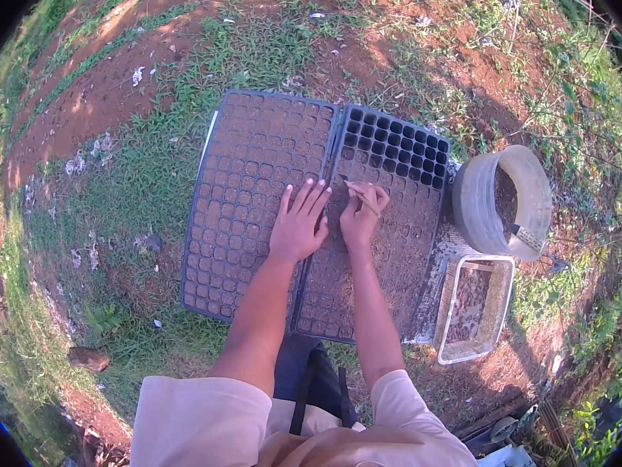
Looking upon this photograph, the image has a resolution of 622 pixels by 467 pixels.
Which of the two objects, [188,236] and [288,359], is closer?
[188,236]

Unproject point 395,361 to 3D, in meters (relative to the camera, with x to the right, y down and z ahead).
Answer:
(0.134, 0.206, 0.327)

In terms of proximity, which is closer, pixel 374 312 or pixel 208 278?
pixel 374 312

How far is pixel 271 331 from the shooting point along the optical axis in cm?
25.3

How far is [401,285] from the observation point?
1.633ft

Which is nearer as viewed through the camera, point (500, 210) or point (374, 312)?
point (374, 312)

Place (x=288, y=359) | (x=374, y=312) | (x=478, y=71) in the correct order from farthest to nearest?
1. (x=478, y=71)
2. (x=288, y=359)
3. (x=374, y=312)

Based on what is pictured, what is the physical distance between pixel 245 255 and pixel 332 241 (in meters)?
0.184

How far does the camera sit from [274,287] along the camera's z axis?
322 millimetres

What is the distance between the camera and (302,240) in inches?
17.87

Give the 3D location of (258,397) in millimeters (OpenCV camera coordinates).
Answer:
(-47, 145, 172)

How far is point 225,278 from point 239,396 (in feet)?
1.150

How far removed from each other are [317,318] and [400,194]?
1.065 feet

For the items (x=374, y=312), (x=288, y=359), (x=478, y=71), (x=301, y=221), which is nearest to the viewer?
(x=374, y=312)

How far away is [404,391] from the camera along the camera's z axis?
26.7cm

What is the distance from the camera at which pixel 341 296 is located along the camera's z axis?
0.496 m

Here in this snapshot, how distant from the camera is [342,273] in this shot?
0.489 metres

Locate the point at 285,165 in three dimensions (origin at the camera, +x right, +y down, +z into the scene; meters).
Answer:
(-0.053, -0.140, 0.476)

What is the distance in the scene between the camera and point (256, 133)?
47.0 cm

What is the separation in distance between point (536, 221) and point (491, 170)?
0.785 feet

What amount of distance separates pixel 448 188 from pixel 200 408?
0.646 metres

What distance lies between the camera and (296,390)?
495 millimetres

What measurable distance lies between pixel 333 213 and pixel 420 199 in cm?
19.9
